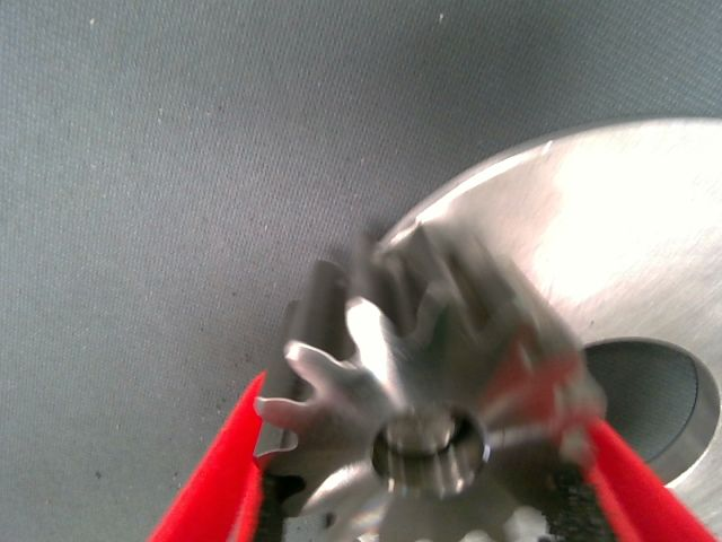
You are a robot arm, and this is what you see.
the spot at pixel 133,503 to the larger gear at 416,372 straight line:
4.2 inches
Euclidean distance the spot at pixel 614,409 to the spot at pixel 648,131:
2.4 inches
Euclidean the spot at pixel 179,483–the spot at pixel 553,424:
4.0 inches
more distant of the larger gear at 416,372 / the spot at pixel 133,503:
the spot at pixel 133,503
measured distance the spot at pixel 583,352 to the spot at pixel 408,510:
2.0 inches
